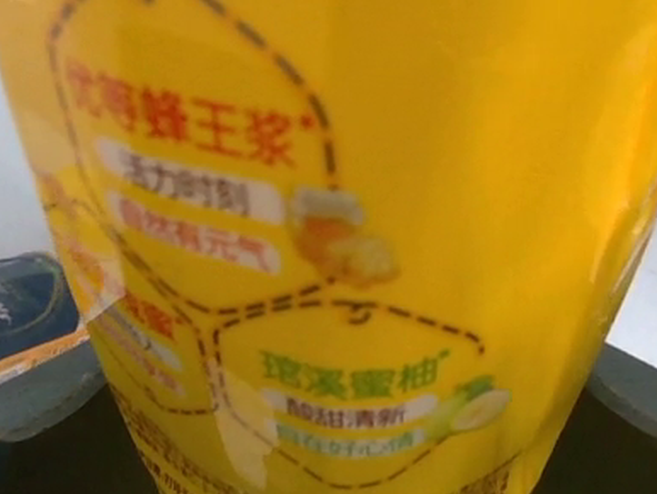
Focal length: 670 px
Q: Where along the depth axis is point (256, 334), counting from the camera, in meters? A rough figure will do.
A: About 0.07 m
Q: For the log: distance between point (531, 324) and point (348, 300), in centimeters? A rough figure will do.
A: About 2 cm
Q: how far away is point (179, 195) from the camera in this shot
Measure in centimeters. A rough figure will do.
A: About 6 cm
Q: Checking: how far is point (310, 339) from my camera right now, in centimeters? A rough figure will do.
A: About 7 cm
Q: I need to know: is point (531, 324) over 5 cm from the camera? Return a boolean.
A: True
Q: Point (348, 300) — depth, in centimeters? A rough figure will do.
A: About 6 cm
